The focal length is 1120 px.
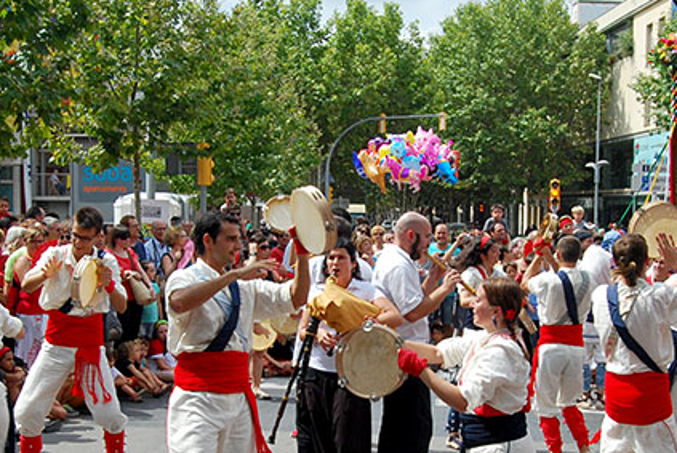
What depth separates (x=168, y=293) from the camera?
6108 mm

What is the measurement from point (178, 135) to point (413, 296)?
17088mm

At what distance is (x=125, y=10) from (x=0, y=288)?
1193cm

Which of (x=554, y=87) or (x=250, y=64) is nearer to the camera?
(x=250, y=64)

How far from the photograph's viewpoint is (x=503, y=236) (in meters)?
14.2

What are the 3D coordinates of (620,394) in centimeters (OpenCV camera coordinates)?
(172, 103, 681)

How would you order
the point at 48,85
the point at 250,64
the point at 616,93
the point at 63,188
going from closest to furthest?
the point at 48,85 → the point at 250,64 → the point at 63,188 → the point at 616,93

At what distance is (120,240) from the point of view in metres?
12.8

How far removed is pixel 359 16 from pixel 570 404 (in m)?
59.5

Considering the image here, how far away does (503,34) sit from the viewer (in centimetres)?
6054

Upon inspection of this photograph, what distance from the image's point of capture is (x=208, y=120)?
23.3 meters

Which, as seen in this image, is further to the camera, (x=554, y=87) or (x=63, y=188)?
(x=554, y=87)

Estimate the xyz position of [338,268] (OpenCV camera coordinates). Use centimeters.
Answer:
(0, 29, 788)

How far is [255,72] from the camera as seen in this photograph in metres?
34.9

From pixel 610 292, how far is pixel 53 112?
396 inches

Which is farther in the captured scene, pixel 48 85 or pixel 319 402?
pixel 48 85

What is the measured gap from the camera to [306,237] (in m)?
6.83

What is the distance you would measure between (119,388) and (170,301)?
279 inches

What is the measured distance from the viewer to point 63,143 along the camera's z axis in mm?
21409

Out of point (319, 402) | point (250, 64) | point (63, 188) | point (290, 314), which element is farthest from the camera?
point (63, 188)

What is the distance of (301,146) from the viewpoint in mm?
49389

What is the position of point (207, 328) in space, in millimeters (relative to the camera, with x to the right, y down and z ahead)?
(-727, 568, 6191)

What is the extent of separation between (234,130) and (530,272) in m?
16.3
